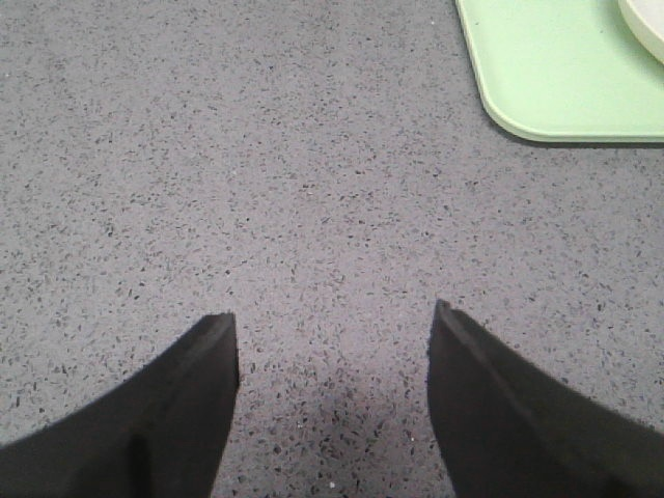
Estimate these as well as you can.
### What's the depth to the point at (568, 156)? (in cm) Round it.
That's 30 centimetres.

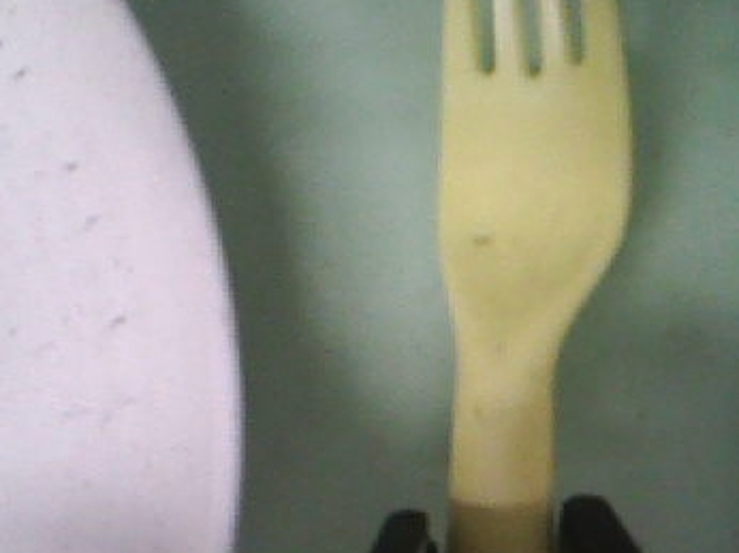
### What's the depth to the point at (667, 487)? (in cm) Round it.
That's 14 centimetres.

